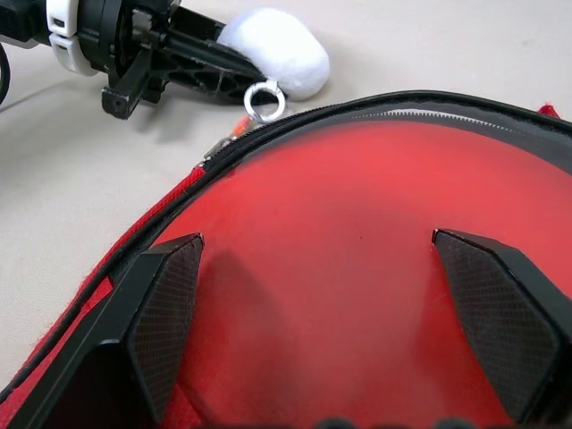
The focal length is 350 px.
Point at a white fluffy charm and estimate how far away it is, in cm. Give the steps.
Pixel: (269, 36)
Opposite edges: (239, 16), (325, 83)
Span in the image = sqrt((325 - 239)^2 + (83 - 16)^2) = 109 px
Physical span: about 6.0 cm
Depth = focal length * physical span / span in the image = 350 * 6.0 / 109 = 19.3 cm
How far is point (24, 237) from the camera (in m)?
0.154
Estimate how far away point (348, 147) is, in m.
0.130
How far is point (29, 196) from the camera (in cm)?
17.0
